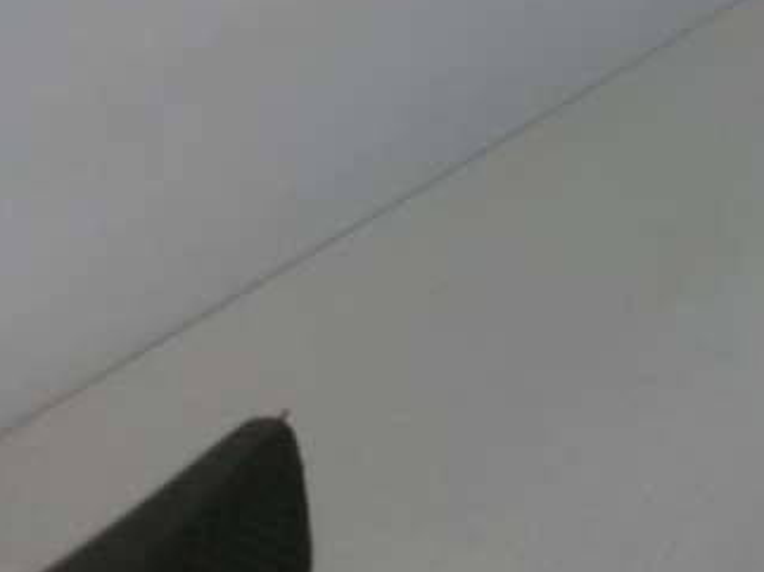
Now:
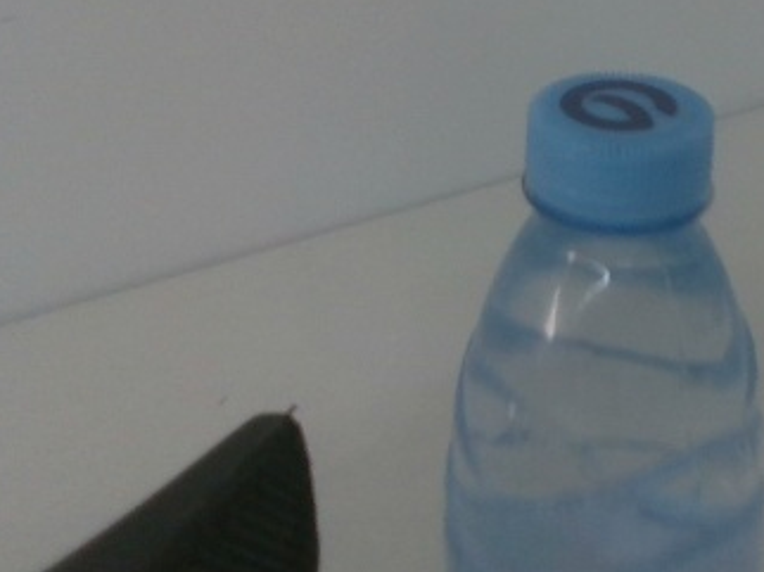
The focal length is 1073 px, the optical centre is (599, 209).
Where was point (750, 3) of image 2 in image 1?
out of view
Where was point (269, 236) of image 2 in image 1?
[415, 185]
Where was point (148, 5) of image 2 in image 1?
[329, 91]
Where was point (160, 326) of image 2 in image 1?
[372, 257]
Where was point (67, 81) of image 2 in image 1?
[295, 143]
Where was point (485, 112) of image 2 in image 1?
[529, 77]
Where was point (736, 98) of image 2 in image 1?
[697, 11]
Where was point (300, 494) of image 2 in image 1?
on the gripper
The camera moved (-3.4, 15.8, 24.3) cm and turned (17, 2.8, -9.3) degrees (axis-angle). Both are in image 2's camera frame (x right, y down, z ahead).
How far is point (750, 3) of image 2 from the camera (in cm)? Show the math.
Same point in image 1: out of view, so can't triangulate
Estimated depth ≈ 53.2 cm
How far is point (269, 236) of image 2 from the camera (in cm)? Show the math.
Same point in image 1: (415, 185)
Lens distortion: small
Corrected for the turn = (415, 185) rotated by (-17, -2.8, 9.3) degrees = (333, 475)
Parallax in y = 475 − 236 = 239 px
Pixels from centre = 475 − 209 = 266 px
Depth = (focal length × move down − pixels from centre × move ahead) / parallax = (1073 × 15.8 − 266 × 24.3) / 239 = (16953.4 − 6463.8) / 239 = 10489.6 / 239 = 43.9 cm
